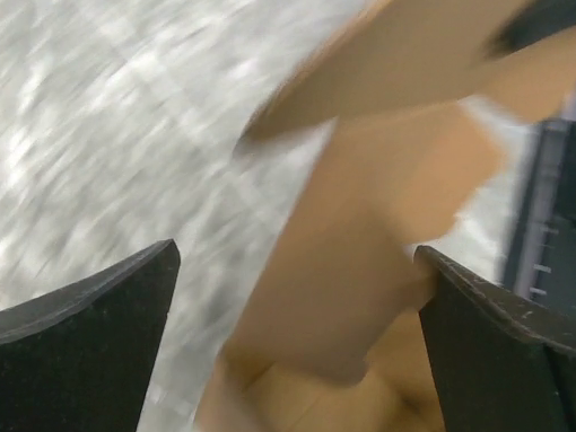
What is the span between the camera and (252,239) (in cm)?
29.2

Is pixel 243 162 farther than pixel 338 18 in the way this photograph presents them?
No

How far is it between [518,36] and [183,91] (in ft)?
0.819

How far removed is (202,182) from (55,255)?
97 mm

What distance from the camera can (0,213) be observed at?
262mm

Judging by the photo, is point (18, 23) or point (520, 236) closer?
point (18, 23)

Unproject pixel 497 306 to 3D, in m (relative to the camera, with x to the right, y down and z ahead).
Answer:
(0.044, 0.019, 0.090)

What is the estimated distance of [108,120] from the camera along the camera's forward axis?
30.1cm

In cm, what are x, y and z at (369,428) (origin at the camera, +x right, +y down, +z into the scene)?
(4.8, 12.4, 25.8)

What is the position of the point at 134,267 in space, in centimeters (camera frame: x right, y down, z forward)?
(-4.0, 1.4, 11.8)

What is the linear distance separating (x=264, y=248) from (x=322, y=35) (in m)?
0.204

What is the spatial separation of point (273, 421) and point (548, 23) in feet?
0.738

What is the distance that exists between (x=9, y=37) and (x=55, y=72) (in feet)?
0.134

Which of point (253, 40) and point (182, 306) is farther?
point (253, 40)

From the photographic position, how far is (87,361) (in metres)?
0.094

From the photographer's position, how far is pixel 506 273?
329 mm

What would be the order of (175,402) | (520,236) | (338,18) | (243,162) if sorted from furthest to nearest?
(338,18) > (520,236) > (243,162) > (175,402)

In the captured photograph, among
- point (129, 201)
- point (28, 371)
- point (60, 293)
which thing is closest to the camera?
point (28, 371)

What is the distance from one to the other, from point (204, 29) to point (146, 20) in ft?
0.145

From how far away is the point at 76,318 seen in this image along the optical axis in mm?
89

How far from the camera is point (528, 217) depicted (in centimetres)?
35.6

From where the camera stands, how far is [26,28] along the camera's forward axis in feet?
1.027

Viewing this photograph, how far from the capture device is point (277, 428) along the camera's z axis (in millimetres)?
244
